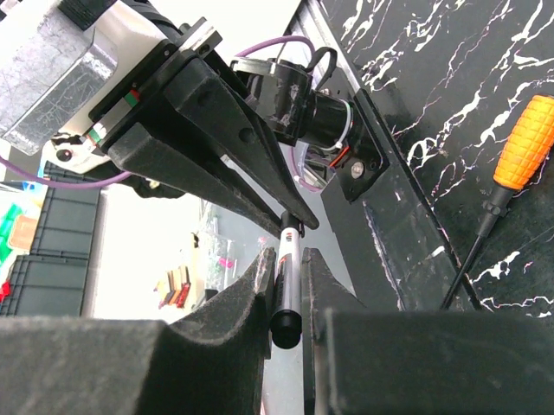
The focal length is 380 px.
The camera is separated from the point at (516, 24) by 280 mm.
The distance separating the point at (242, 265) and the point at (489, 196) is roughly 489 mm.
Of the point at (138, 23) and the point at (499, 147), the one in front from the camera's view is the point at (138, 23).
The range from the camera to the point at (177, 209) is 2714 mm.
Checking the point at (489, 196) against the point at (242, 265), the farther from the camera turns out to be the point at (242, 265).
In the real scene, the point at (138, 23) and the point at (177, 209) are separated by 2634 mm, point to point.
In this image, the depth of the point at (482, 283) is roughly 268 mm.
